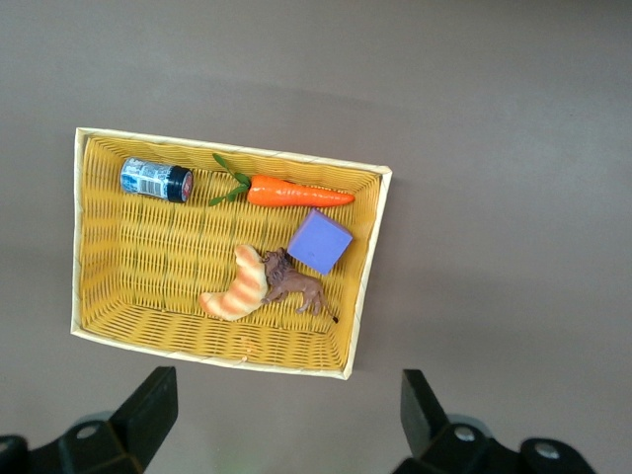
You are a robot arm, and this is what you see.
**Does the spot at pixel column 314, row 249 or the spot at pixel column 49, row 317 sit farther from the camera?**
the spot at pixel column 49, row 317

**Does the spot at pixel column 301, row 76 or the spot at pixel column 566, row 421 sit farther from the camera?**
the spot at pixel column 566, row 421

**Quick one: depth of the spot at pixel column 123, row 211, in mm? A rough figure will do. Don't use digits.**
five hundred forty-six millimetres

**Can you tell if the spot at pixel column 353, row 405 is more than 1300 millimetres away from the camera? Yes or no?**
no

**Tell me if the spot at pixel column 17, row 275 is nearer to the camera than 1000 millimetres. Yes or no?**
yes

**Estimate the true distance between the spot at pixel column 123, row 211 and the spot at pixel column 353, row 405. (Unit: mm) A rough figure will do. Don't use digits.**
four hundred fifty-two millimetres

**Tell me how far it is between the spot at pixel column 49, row 317 and the spot at pixel column 314, row 249. (Unit: mm) A rough figure will do. Don't use digits.**
four hundred twenty-seven millimetres

